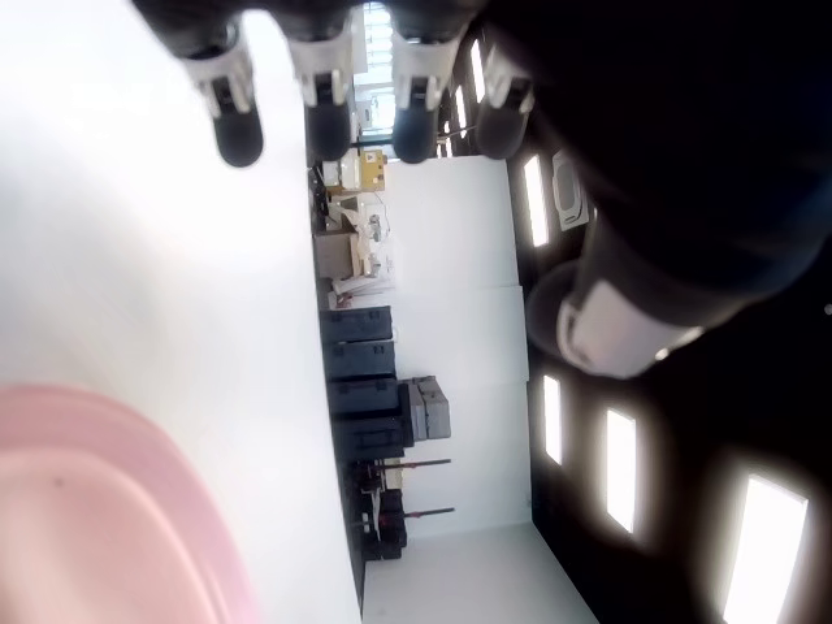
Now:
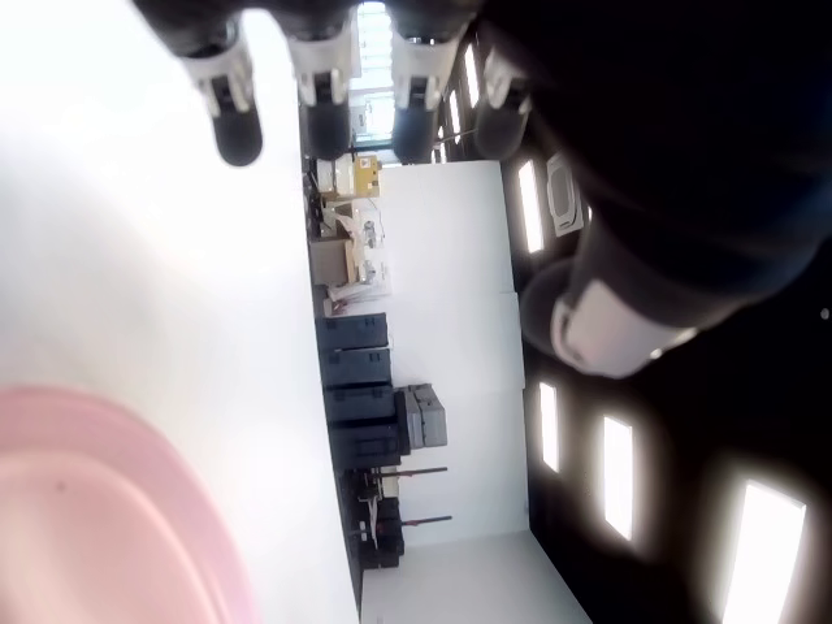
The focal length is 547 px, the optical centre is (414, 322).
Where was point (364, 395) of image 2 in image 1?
[368, 388]
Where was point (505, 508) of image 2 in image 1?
[508, 501]
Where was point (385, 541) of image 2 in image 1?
[387, 533]
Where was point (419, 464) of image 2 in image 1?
[422, 456]
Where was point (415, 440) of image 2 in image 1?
[418, 432]
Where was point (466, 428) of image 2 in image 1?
[469, 420]
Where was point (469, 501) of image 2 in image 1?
[473, 493]
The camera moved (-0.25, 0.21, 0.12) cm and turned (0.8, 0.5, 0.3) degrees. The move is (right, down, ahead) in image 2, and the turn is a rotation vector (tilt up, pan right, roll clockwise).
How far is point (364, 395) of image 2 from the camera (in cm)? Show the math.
In image 1: (368, 388)
Lens distortion: small
Without the rotation = (368, 388) rotated by (-0.8, -0.5, -0.3) degrees = (363, 396)
Disparity in x = 363 - 364 = -1 px, too small to triangulate
Estimated depth ≈ 403.1 cm
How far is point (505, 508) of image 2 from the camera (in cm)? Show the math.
In image 1: (508, 501)
Lens distortion: too large to triangulate
Estimated depth ≈ 484.6 cm
